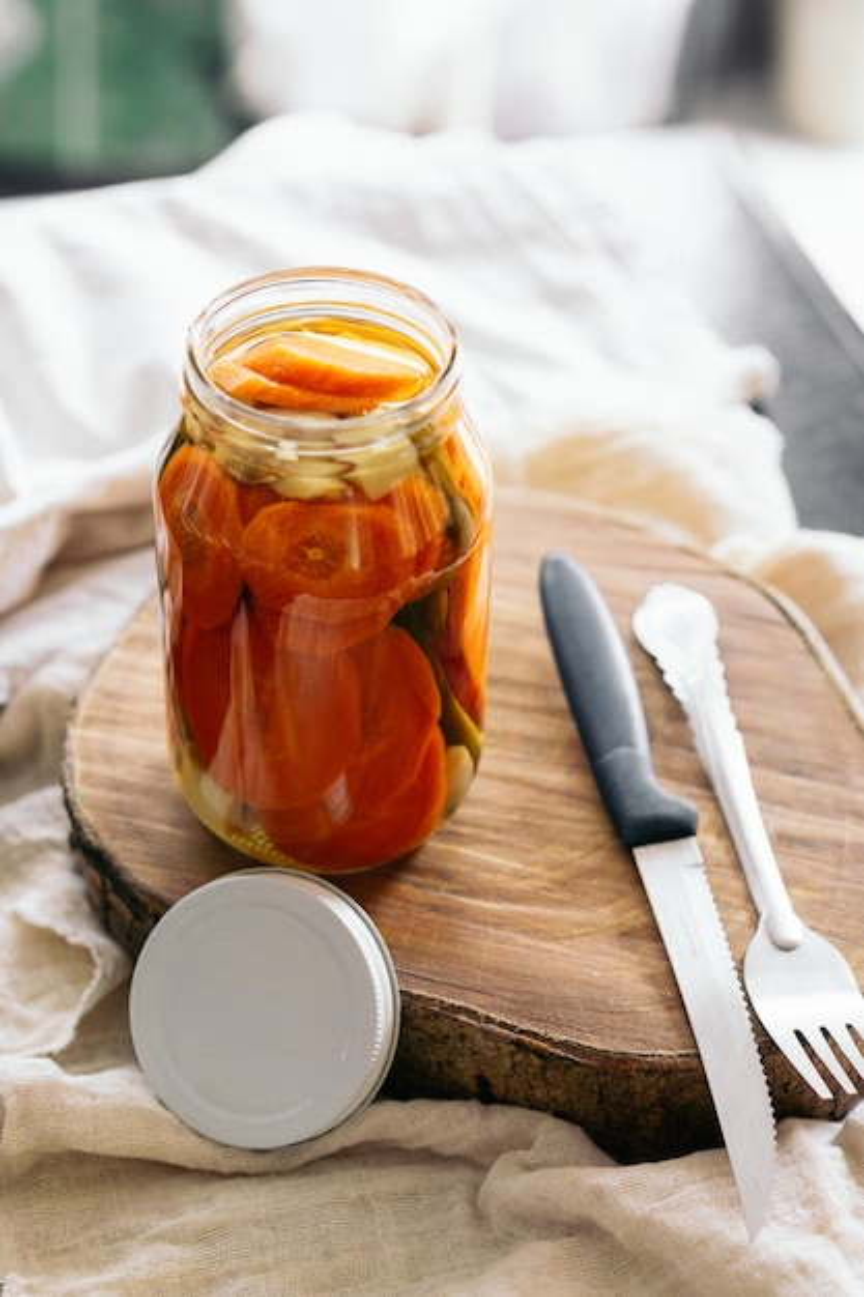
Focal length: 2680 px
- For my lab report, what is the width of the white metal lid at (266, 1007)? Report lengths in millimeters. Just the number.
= 74
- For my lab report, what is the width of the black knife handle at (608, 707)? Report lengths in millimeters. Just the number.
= 20
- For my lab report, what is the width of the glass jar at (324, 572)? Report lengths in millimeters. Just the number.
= 84
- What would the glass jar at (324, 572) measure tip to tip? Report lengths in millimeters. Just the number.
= 154
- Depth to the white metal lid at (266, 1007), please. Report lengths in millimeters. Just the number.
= 716
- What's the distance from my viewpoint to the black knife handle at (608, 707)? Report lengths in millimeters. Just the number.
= 772
